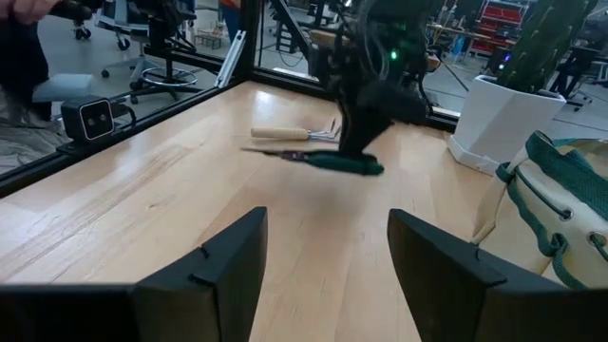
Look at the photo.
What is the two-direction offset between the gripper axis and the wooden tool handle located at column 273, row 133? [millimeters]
left by 57; down by 61
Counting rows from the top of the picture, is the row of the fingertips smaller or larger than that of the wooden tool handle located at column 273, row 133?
larger
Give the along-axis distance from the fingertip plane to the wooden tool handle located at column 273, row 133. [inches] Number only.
15
